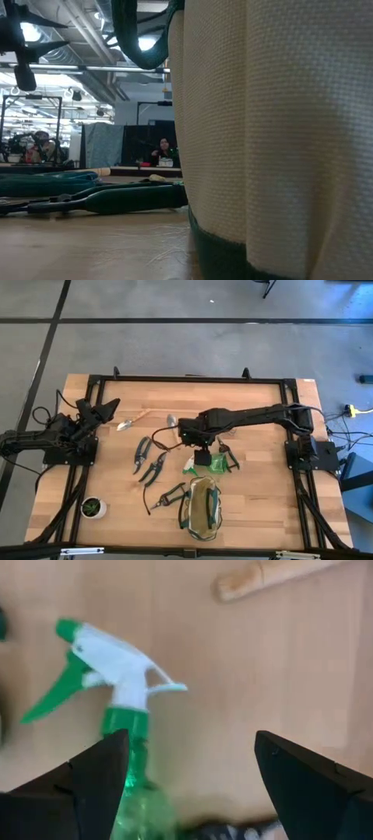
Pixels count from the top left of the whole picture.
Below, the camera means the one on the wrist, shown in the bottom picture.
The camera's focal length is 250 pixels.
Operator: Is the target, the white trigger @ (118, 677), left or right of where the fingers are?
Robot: left
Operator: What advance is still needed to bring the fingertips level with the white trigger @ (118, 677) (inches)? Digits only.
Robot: 2.2
